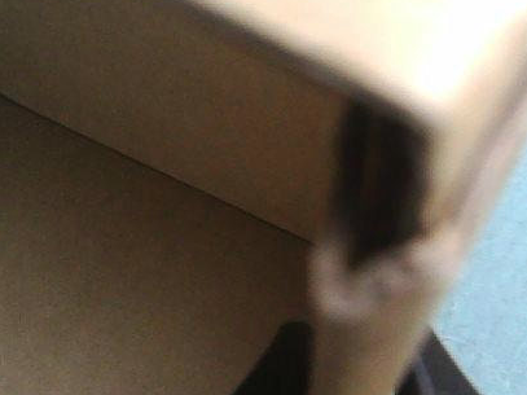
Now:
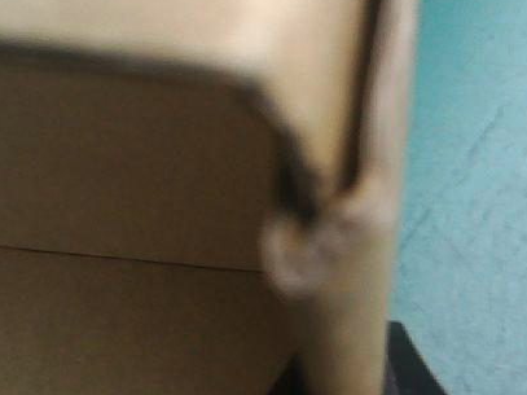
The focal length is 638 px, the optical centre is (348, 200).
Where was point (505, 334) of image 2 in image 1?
[454, 308]
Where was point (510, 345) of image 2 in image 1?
[458, 318]
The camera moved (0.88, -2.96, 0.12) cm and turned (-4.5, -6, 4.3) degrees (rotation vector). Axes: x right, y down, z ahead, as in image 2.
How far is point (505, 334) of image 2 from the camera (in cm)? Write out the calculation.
Same point in image 1: (454, 308)
Lens distortion: small
Without the rotation = (454, 308) rotated by (4.5, 6, -4.3) degrees = (529, 248)
Parallax in y = 248 − 334 = -86 px
Pixels from centre = 248 − 200 = 48 px
Depth = (focal length × move down − pixels from centre × move ahead) ÷ parallax = (638 × (-2.96) − 48 × 0.12) ÷ (-86) = (-1888.48 − 5.76) ÷ (-86) = -1894.24 ÷ (-86) = 22.0 cm
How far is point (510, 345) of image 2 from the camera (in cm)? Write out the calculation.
Same point in image 1: (458, 318)
Lens distortion: small
Without the rotation = (458, 318) rotated by (4.5, 6, -4.3) degrees = (534, 258)
Parallax in y = 258 − 345 = -87 px
Pixels from centre = 258 − 200 = 58 px
Depth = (focal length × move down − pixels from centre × move ahead) ÷ parallax = (638 × (-2.96) − 58 × 0.12) ÷ (-87) = (-1888.48 − 6.96) ÷ (-87) = -1895.44 ÷ (-87) = 21.8 cm
